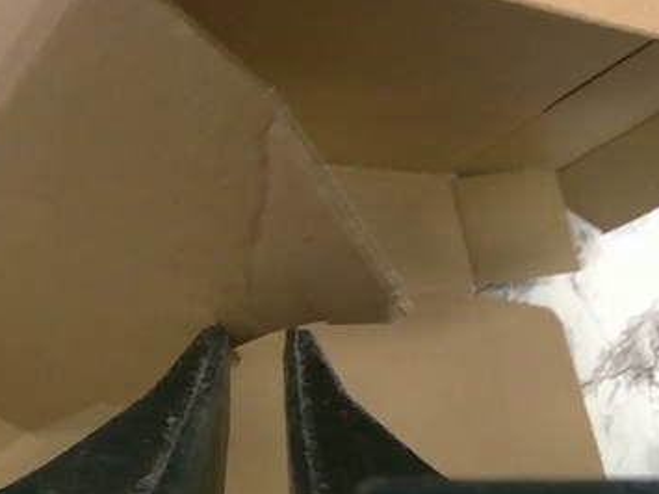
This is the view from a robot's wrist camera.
Prompt: Along the viewing direction, how far away is pixel [377, 465]?
A) 2.6 centimetres
B) 8.5 centimetres
C) 4.7 centimetres
Response: B

Prompt: Depth to pixel [23, 138], please.
A) 12.2 centimetres
B) 8.5 centimetres
Response: A

Prompt: Find the depth of pixel [442, 279].
A) 6.5 centimetres
B) 21.0 centimetres
C) 11.7 centimetres
D) 37.6 centimetres
Response: D

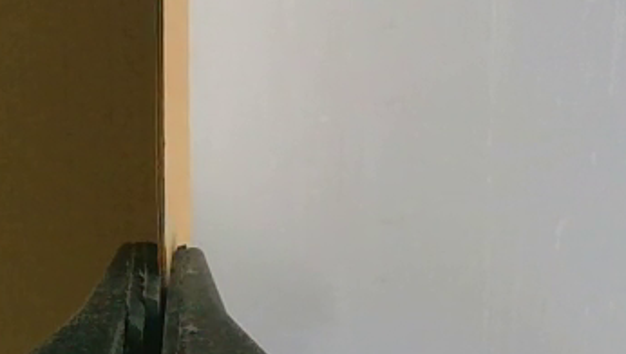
Prompt: Along the viewing direction, how far away is pixel [78, 214]?
A) 19.0 centimetres
B) 41.5 centimetres
Response: A

Prompt: Depth to pixel [322, 320], please.
A) 35.3 centimetres
B) 60.3 centimetres
Response: B

Prompt: Find the depth of pixel [599, 15].
A) 47.9 centimetres
B) 22.3 centimetres
Response: A

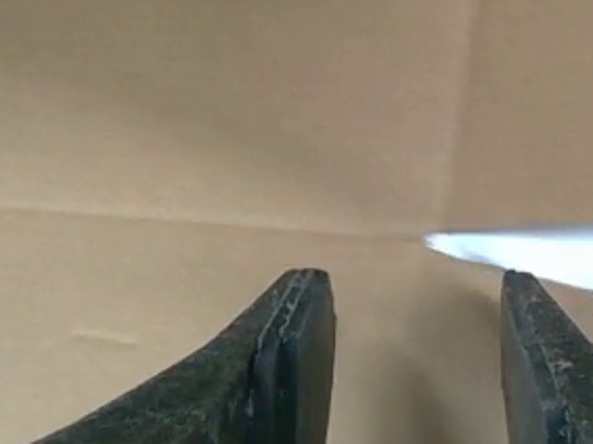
Prompt: Along the viewing direction, how far away is pixel [110, 440]?
A) 27.5 centimetres
B) 15.3 centimetres
C) 8.5 centimetres
D) 49.7 centimetres
Response: C

Prompt: Depth to pixel [126, 359], please.
A) 28.4 centimetres
B) 19.5 centimetres
C) 13.4 centimetres
Response: B

Prompt: Find the depth of pixel [86, 357].
A) 19.9 centimetres
B) 13.5 centimetres
Response: A

